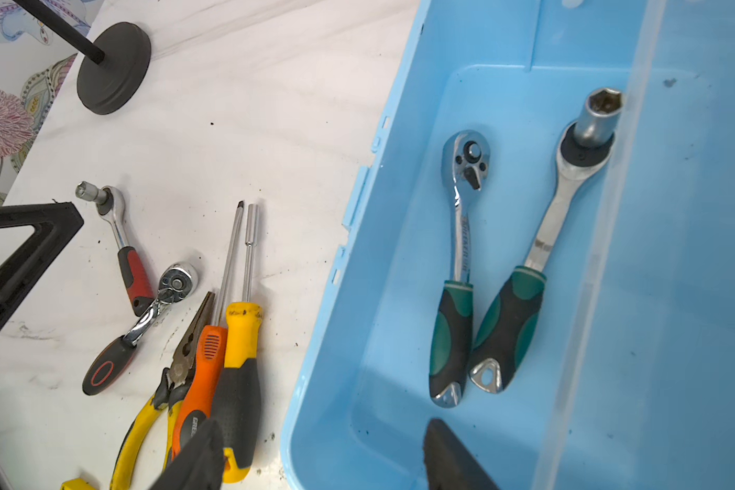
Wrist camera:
**If a tool must reach the yellow screwdriver @ (240, 369) from the side not facing the red-handled ratchet @ (127, 254), is that left or right, from the camera's view?**
right

**To crop the red-handled ratchet @ (127, 254) out of the photo while keeping the orange screwdriver @ (205, 369), which edge should you trim from: top or bottom?**
top

**If the image is turned a quarter turn counterclockwise, does the red-handled ratchet @ (127, 254) end up higher or lower than the yellow screwdriver @ (240, 369)?**
lower

